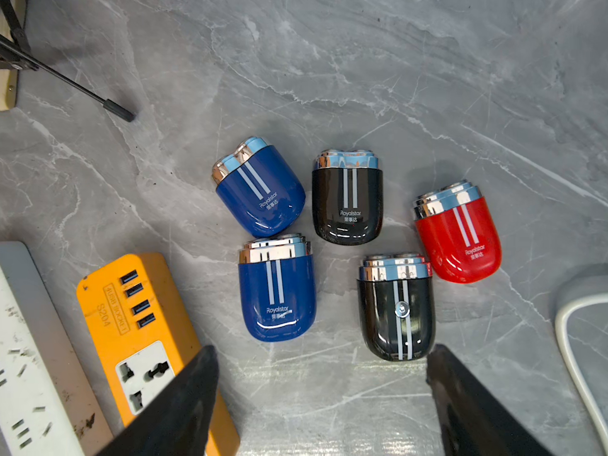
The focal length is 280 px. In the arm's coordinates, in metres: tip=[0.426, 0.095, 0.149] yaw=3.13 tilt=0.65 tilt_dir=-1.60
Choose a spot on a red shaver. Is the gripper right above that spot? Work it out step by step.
Red shaver: pixel (455, 226)
Spot straight below the gripper: (323, 300)
Offset right in the picture ≈ 0.098 m
Offset up in the picture ≈ 0.054 m
Picture right, in the arm's axes = (cos(yaw), sin(yaw)) = (cos(3.13), sin(3.13)) = (-1.000, 0.012)
Picture up, in the arm's axes = (-sin(yaw), cos(yaw)) = (-0.012, -1.000)
Move = offset right × picture right + offset up × picture up = 0.098 × (-1.000, 0.012) + 0.054 × (-0.012, -1.000) = (-0.099, -0.053) m
New position = tip + move = (0.426, 0.095) + (-0.099, -0.053) = (0.327, 0.042) m
Distance to move = √((-0.099)² + (-0.053)²) = 0.112 m
Lined up (within 0.02 m)? 0.112 ≥ 0.02, so no
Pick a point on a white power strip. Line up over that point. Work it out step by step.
White power strip: pixel (44, 403)
Spot straight below the gripper: (323, 300)
Offset right in the picture ≈ -0.191 m
Offset up in the picture ≈ -0.060 m
Picture right, in the arm's axes = (cos(yaw), sin(yaw)) = (cos(3.13), sin(3.13)) = (-1.000, 0.012)
Picture up, in the arm's axes = (-sin(yaw), cos(yaw)) = (-0.012, -1.000)
Move = offset right × picture right + offset up × picture up = -0.191 × (-1.000, 0.012) + (-0.060) × (-0.012, -1.000) = (0.192, 0.058) m
New position = tip + move = (0.426, 0.095) + (0.192, 0.058) = (0.618, 0.153) m
Distance to move = √(0.192² + 0.058²) = 0.201 m
Lined up before the move (within 0.02 m)? 0.201 ≥ 0.02, so no
